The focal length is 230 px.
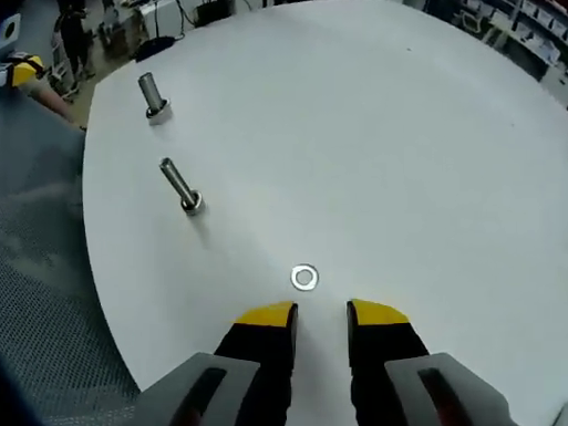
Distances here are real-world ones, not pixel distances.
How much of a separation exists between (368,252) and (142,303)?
0.619ft

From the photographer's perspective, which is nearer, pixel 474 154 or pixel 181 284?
pixel 181 284

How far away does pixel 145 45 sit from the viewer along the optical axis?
1.312ft

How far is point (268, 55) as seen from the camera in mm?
327

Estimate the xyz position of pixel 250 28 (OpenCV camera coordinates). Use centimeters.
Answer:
(-9.3, -43.0, 42.2)

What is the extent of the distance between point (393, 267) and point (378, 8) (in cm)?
88.3

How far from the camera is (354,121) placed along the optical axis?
23.4 centimetres

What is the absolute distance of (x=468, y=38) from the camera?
45.9 cm

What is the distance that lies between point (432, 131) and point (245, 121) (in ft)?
0.72

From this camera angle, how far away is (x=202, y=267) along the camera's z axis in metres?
0.17

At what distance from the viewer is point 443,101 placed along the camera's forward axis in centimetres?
25.2

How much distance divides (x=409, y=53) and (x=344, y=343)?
1.594ft

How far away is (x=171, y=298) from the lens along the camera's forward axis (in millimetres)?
161

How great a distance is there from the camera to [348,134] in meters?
0.23

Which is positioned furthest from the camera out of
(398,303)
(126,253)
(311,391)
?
(126,253)

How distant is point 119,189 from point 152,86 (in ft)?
0.41

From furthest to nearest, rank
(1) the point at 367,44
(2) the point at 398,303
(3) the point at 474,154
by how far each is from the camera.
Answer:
(1) the point at 367,44 > (3) the point at 474,154 > (2) the point at 398,303

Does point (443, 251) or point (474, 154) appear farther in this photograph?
point (474, 154)

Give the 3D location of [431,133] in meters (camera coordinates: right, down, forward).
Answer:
(0.169, -0.092, 0.222)

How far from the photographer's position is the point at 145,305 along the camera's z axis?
15.9cm

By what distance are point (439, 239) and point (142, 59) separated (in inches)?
26.90

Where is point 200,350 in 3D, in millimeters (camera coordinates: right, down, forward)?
(-63, 100, 142)
